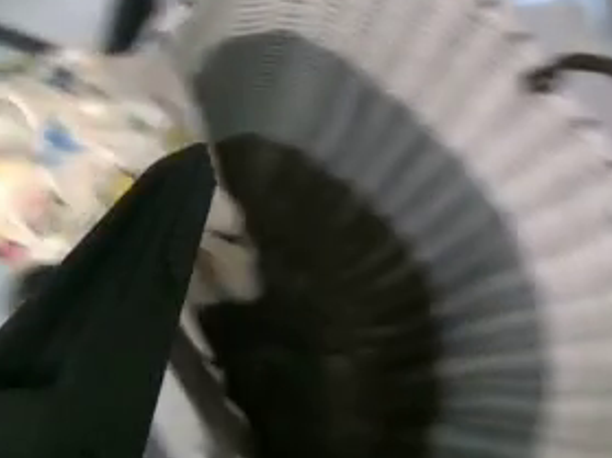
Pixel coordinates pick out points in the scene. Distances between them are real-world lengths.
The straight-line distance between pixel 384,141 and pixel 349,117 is 4 cm.
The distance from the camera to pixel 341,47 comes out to 57 cm.
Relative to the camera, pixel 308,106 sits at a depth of 65 cm.
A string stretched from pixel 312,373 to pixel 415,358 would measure 12 cm.
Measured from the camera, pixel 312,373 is 80 cm away.
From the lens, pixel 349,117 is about 64 cm away.
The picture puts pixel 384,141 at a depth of 63 cm.
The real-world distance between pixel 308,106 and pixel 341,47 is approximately 9 cm.
